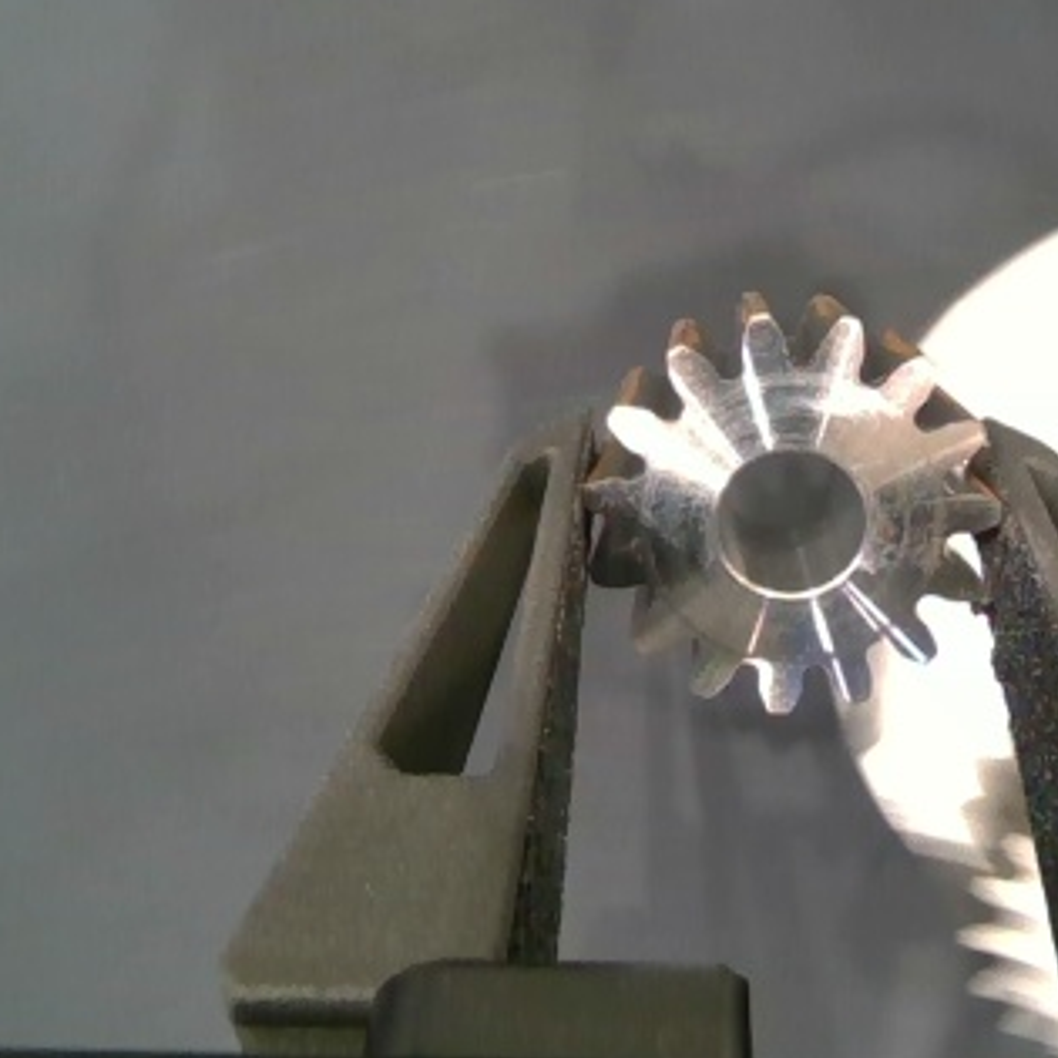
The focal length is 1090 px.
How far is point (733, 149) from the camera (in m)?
0.17
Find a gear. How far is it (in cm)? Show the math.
Location: (797, 505)
Opposite edges: (688, 642), (905, 360)
Size in pixels = sqrt((905 - 688)**2 + (642 - 360)**2) = 356 px
Real size ~ 3.6 cm
Depth = focal length * real size / size in pixels = 1090 * 3.6 / 356 = 11.0 cm
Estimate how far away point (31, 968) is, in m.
0.19
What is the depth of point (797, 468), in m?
0.11
